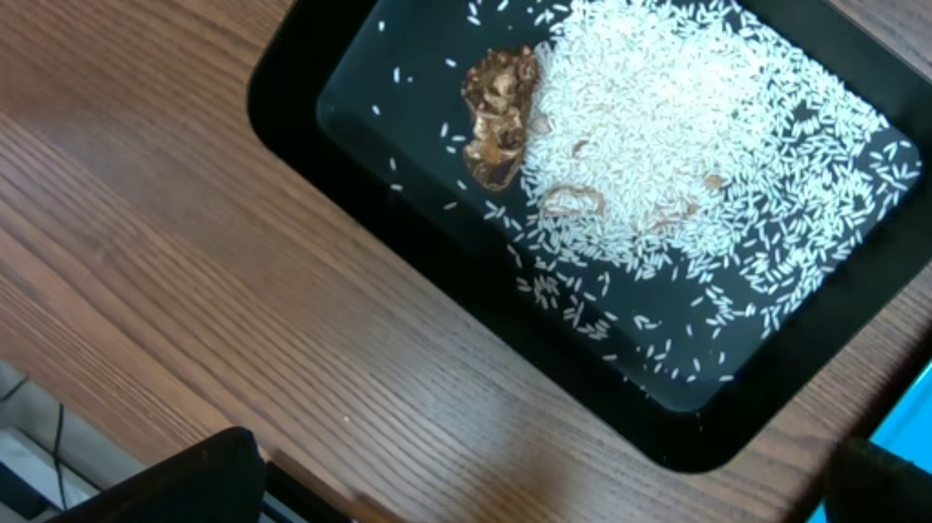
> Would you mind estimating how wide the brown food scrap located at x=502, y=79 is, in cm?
2.5 cm
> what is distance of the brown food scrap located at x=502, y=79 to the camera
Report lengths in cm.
The depth is 25.3 cm.
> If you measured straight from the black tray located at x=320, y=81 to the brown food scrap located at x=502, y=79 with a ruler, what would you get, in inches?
Roughly 3.9 in in a straight line.
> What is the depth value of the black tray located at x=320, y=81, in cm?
Close to 29.0 cm.
